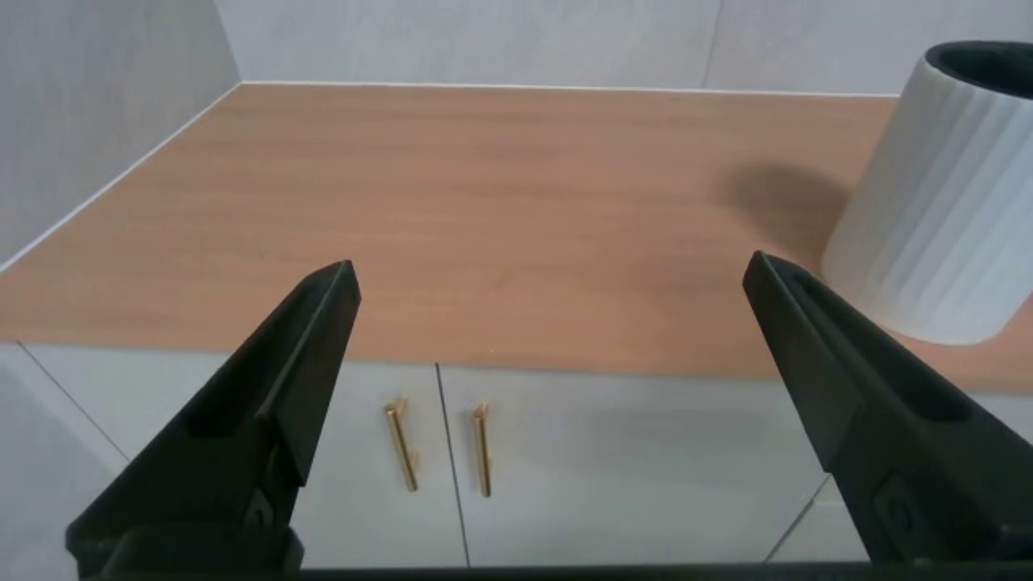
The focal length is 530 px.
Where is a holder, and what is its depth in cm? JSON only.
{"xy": [946, 192], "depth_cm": 36.6}
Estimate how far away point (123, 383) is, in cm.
48.0
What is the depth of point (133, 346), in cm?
43.3
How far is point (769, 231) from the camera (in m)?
0.547
